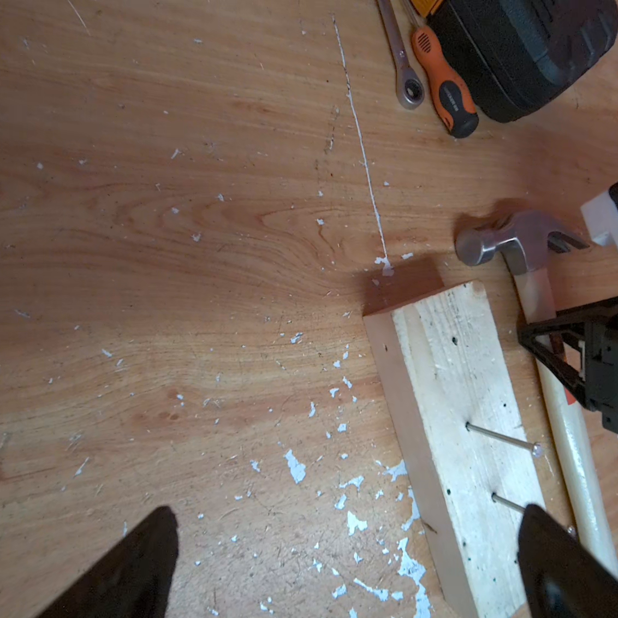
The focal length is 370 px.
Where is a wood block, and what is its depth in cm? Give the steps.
Position in the image: (434, 337)
Endpoints: (422, 297), (511, 615)
Apparent size = sqrt((511 - 422)**2 + (615 - 297)**2) = 330 px
Actual size ~ 20.0 cm
Depth = focal length * actual size / apparent size = 370 * 20.0 / 330 = 22.4 cm
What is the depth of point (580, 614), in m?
0.07
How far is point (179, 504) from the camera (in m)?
0.20
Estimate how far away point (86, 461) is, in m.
0.18
